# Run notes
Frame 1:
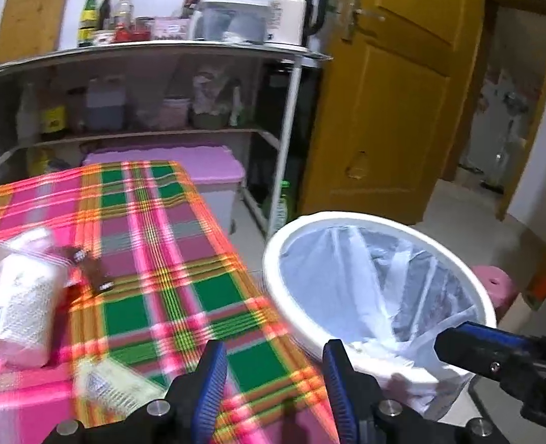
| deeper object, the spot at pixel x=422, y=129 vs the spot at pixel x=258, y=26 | the spot at pixel x=422, y=129 |
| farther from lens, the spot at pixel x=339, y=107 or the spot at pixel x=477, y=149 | the spot at pixel x=477, y=149 |
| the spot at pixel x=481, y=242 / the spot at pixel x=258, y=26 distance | 1.701 meters |
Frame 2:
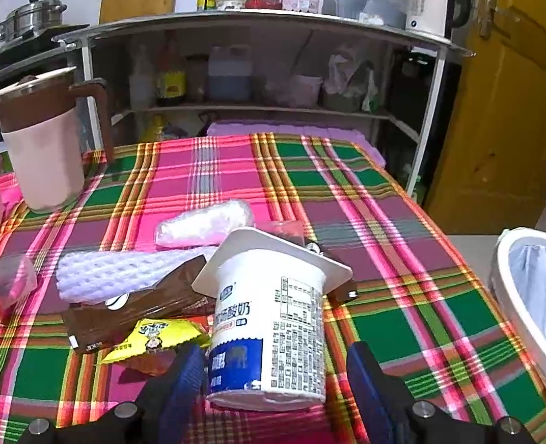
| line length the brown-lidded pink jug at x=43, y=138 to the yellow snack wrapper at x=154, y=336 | 0.227 meters |
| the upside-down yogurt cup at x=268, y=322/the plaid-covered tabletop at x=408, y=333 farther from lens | the plaid-covered tabletop |
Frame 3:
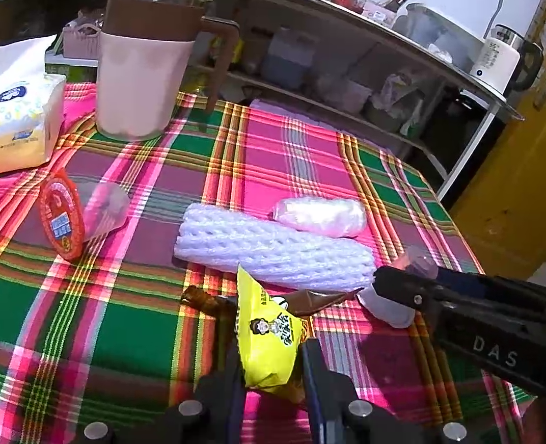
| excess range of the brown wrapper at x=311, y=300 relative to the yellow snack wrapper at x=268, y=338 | 0.045 meters |
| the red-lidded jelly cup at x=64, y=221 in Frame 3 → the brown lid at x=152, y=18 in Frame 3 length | 0.165 meters |
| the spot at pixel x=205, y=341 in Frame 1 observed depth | 0.202 meters |
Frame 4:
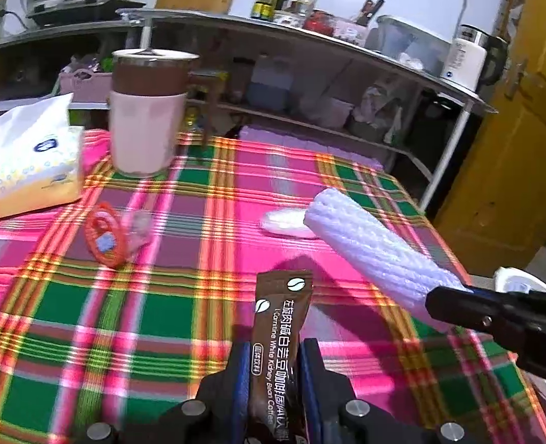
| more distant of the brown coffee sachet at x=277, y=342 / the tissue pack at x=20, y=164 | the tissue pack |
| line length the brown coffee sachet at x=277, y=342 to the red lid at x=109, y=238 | 0.153 meters |
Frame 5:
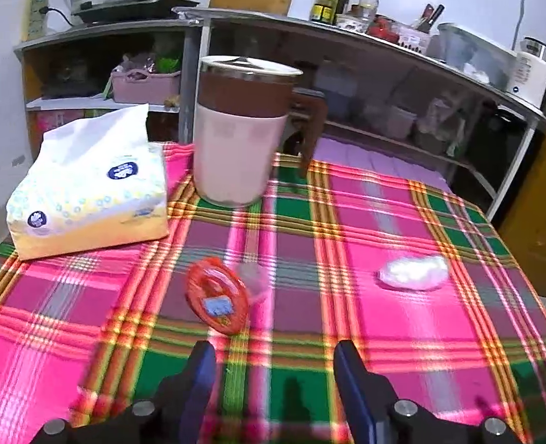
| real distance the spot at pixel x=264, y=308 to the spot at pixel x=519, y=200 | 1.146 meters |
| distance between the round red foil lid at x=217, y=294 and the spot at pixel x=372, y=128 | 1.074 meters |
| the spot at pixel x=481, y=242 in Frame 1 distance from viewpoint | 1.639 meters |
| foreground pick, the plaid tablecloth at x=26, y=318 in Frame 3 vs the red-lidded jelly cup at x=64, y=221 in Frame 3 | the plaid tablecloth |
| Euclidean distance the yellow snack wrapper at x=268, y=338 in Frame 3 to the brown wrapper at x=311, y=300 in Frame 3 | 0.050 meters |
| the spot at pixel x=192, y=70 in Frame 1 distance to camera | 1.186 meters |
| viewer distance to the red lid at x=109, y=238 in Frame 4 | 0.203 meters |
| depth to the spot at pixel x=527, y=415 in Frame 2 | 0.114 meters |
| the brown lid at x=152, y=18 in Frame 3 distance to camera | 0.189 meters |
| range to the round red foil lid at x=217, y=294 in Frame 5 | 0.180 meters |
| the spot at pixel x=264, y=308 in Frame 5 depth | 0.211 meters |
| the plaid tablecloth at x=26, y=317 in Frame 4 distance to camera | 0.153 meters |
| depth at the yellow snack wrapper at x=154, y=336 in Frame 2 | 0.130 meters |
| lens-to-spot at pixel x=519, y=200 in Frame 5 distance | 0.889 meters |
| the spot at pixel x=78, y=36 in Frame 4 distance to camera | 0.799 meters |
